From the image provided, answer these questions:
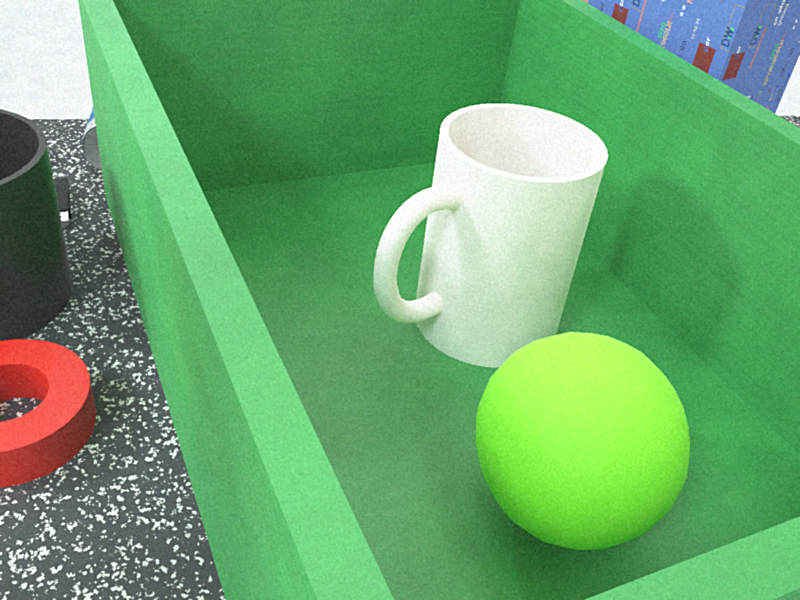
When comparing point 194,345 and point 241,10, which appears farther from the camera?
point 241,10

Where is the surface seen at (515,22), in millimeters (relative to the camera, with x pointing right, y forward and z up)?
(70, 487, 169)

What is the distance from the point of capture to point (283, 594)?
17.2 cm

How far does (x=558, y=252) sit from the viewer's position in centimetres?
33.9

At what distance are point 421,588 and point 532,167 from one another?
0.202 m

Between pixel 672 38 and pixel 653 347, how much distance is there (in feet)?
0.529

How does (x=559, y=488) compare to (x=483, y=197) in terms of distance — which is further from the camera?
(x=483, y=197)

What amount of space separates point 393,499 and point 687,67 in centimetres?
24.3

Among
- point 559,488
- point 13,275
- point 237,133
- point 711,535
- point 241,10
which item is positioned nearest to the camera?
point 559,488

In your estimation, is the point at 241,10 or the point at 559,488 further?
the point at 241,10

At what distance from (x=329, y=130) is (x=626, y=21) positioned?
7.02 inches

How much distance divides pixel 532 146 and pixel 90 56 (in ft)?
0.705

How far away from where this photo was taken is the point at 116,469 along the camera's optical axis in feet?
1.013

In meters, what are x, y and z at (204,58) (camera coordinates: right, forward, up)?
(-0.103, 0.422, 0.127)

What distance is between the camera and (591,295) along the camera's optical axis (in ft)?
1.399

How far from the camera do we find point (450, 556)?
29.0 centimetres

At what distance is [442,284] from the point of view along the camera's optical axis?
359mm

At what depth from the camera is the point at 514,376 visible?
0.275 m

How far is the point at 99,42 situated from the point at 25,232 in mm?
85

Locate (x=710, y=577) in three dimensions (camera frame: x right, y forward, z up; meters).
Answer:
(0.060, 0.155, -0.054)

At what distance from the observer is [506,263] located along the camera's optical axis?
0.337 m

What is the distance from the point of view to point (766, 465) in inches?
13.44

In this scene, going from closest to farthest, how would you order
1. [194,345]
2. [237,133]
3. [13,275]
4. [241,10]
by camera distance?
[194,345] < [13,275] < [241,10] < [237,133]
